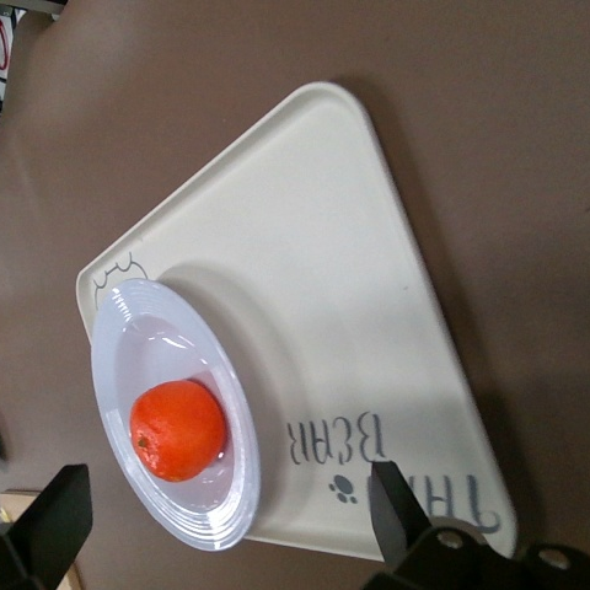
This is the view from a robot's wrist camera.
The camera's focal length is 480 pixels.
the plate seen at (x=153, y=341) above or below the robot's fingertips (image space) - Above
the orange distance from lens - 0.345 metres
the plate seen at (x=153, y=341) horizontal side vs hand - Left
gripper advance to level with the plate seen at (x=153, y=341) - 0.252 metres
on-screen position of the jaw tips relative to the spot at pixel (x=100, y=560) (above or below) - Above
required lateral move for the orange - Left
